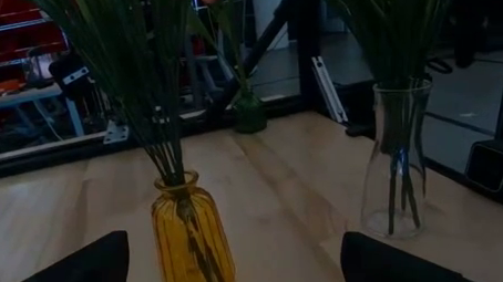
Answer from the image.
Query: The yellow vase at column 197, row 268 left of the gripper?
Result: yes
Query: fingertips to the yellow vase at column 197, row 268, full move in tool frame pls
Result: left by 2.0 cm; down by 11.3 cm; forward by 16.7 cm
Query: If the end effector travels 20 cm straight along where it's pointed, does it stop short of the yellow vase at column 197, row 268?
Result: no
